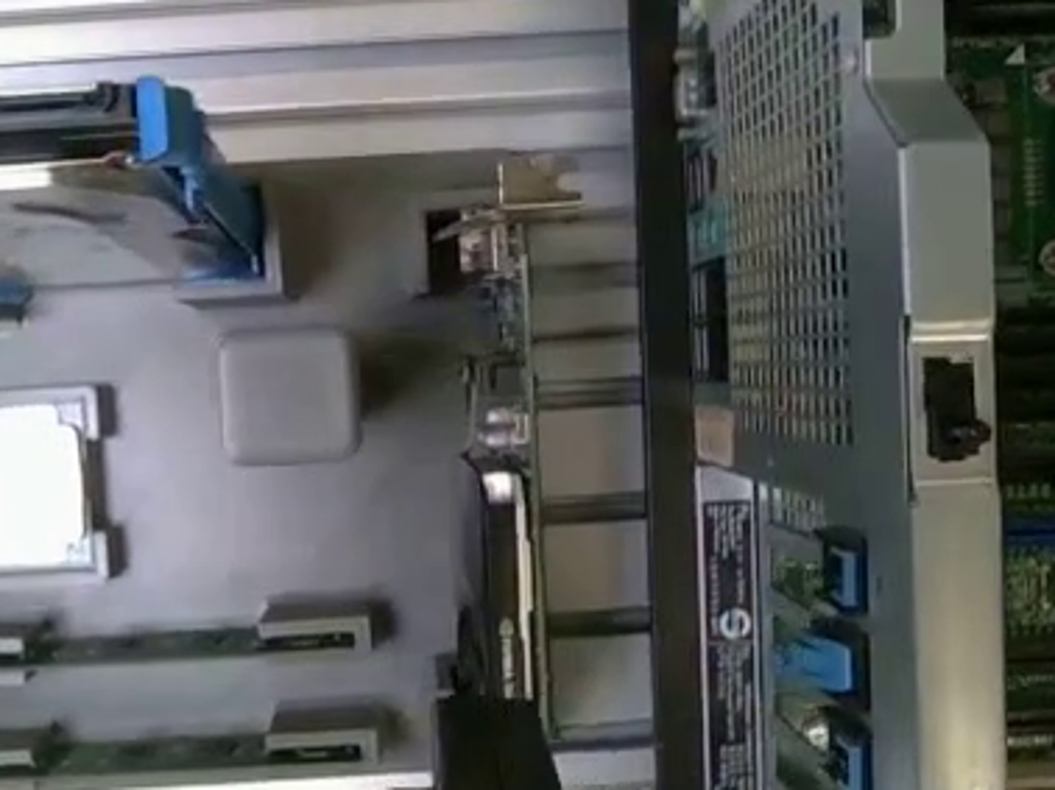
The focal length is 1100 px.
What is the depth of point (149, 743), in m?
0.369
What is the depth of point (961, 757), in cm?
20.5
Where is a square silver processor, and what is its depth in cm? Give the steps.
Pixel: (23, 450)
Edge pixels: (19, 390), (29, 574)
Size in pixels = √((29 - 19)² + (574 - 390)²) = 184 px
True size ≈ 6.0 cm
Distance = focal length · true size / size in pixels = 1100 · 6.0 / 184 = 35.9 cm
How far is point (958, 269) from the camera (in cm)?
20.4
